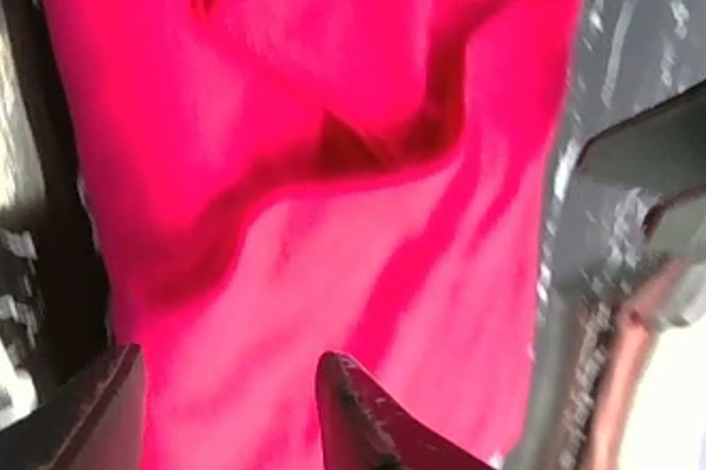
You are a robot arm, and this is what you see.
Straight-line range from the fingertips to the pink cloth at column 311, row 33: nine centimetres.
